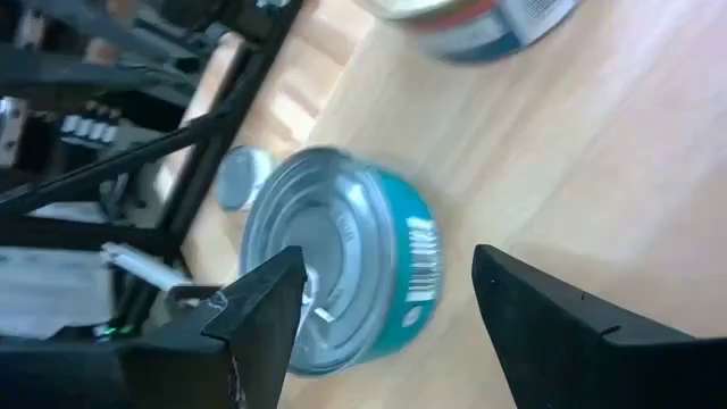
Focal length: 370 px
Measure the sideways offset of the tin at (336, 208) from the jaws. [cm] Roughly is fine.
2 to the left
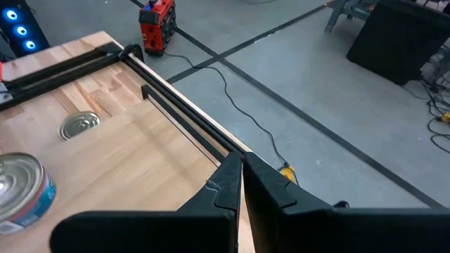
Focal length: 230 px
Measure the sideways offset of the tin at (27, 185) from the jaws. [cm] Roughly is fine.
23 to the left
